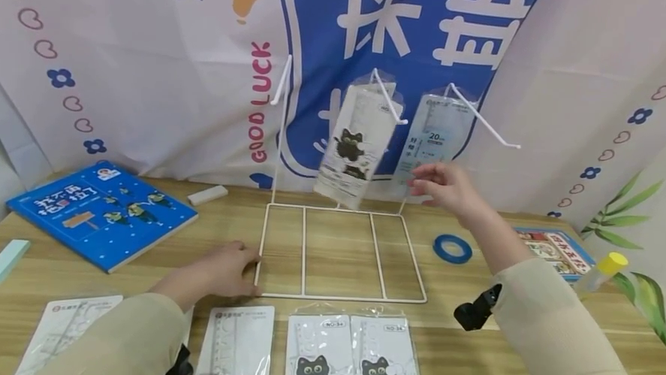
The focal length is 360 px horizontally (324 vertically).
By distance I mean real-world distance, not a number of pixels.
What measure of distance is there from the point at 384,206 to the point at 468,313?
34.3 cm

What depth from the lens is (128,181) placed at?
624 mm

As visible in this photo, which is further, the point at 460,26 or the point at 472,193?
the point at 460,26

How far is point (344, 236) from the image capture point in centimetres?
61.5

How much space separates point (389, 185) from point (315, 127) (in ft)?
0.56

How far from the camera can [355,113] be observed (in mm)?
498

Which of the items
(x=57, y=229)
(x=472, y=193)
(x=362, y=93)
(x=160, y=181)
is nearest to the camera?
(x=472, y=193)

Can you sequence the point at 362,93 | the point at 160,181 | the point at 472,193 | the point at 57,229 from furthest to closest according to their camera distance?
the point at 160,181
the point at 57,229
the point at 362,93
the point at 472,193

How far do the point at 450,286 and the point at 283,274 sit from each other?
264mm

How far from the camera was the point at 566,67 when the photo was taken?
0.54 m

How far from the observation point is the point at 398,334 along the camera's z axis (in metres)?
0.47

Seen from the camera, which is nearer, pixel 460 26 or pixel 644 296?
pixel 460 26

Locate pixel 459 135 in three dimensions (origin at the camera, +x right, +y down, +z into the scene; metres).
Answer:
(0.196, -0.089, 0.554)

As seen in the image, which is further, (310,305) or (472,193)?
(310,305)

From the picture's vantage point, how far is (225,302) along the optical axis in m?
0.49

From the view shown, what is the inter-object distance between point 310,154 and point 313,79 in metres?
0.16

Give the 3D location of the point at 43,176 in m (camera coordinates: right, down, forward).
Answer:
(-0.489, -0.019, 0.634)

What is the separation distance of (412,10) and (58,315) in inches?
24.24

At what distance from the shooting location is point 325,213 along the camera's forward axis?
65.3cm

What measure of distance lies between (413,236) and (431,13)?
0.39m

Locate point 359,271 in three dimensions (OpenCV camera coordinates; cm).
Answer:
(4.2, 14.5, 55.5)

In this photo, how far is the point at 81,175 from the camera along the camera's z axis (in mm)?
622

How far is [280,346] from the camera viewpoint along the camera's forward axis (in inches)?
17.28
